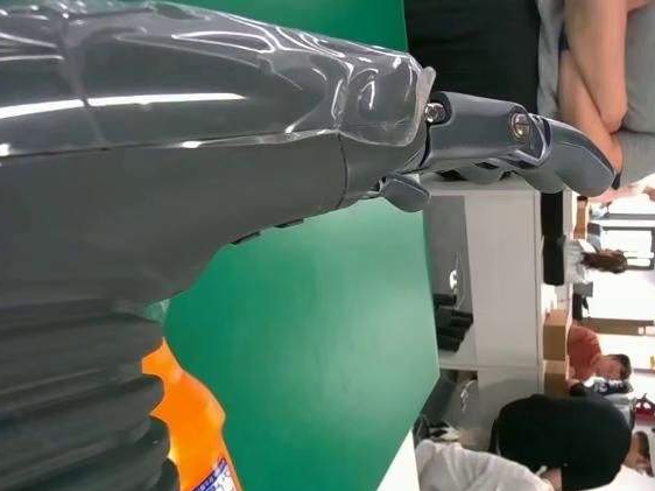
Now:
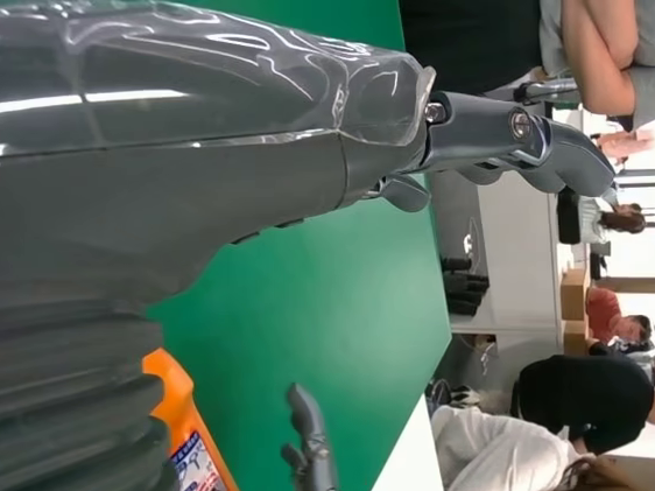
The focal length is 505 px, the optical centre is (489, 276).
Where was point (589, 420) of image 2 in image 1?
[566, 461]
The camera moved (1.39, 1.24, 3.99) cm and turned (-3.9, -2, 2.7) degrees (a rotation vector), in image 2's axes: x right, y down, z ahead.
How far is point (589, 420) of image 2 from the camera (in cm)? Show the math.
Match in image 1: (566, 461)
Lens distortion: small
With the camera's turn undone = (566, 461) rotated by (3.9, 2, -2.7) degrees = (590, 420)
Shift in x = 590 − 589 = 1 px, too small to triangulate
Estimated depth ≈ 199.8 cm
